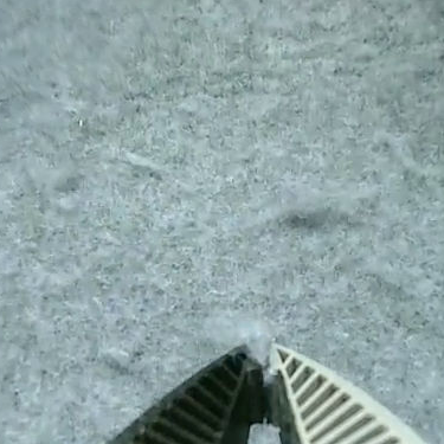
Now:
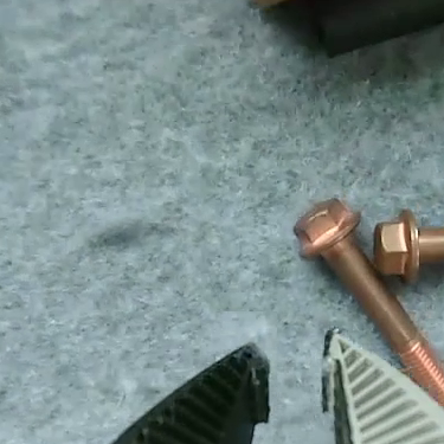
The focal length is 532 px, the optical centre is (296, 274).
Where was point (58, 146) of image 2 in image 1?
[273, 129]
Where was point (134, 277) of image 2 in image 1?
[310, 263]
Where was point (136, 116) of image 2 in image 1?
[354, 116]
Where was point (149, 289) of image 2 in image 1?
[323, 278]
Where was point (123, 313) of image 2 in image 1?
[288, 296]
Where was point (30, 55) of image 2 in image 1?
[272, 50]
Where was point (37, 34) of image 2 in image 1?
[283, 36]
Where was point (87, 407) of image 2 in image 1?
hidden
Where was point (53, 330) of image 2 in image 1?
[213, 300]
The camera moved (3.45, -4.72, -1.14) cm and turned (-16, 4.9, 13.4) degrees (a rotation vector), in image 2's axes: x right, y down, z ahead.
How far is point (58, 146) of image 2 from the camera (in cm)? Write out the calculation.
Same point in image 1: (273, 129)
Lens distortion: small
Without the rotation = (273, 129) rotated by (16, -4.9, -13.4) degrees = (165, -33)
Shift in y = -33 - 146 = -179 px
Pixels from centre = -33 - 274 = -307 px
Depth = (focal length × move down - pixels from centre × move ahead) / shift = (532 × (-4.72) - (-307) × (-1.14)) / (-179) = (-2511.04 - 349.98) / (-179) = -2861.02 / (-179) = 16.0 cm
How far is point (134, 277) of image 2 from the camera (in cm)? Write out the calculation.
Same point in image 1: (310, 263)
Lens distortion: small
Without the rotation = (310, 263) rotated by (16, -4.9, -13.4) degrees = (243, 113)
Shift in y = 113 - 277 = -164 px
Pixels from centre = 113 - 274 = -161 px
Depth = (focal length × move down - pixels from centre × move ahead) / shift = (532 × (-4.72) - (-161) × (-1.14)) / (-164) = (-2511.04 - 183.54) / (-164) = -2694.58 / (-164) = 16.4 cm
